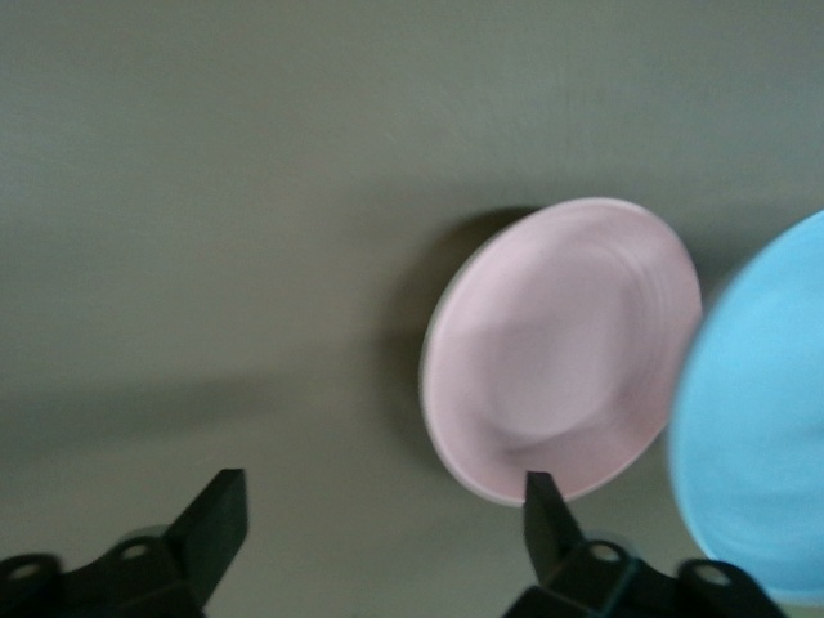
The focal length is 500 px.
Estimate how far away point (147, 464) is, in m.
0.285
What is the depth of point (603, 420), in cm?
35.5
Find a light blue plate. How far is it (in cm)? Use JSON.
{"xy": [748, 507], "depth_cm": 35.9}
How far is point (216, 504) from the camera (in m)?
0.130
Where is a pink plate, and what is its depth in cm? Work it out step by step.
Position in the image: (559, 335)
Endpoints: (507, 503), (603, 198)
Apparent size = √((603 − 507)² + (503 − 198)²) = 320 px
Real size ≈ 20.1 cm
Depth = focal length × real size / apparent size = 500 × 20.1 / 320 = 31.4 cm
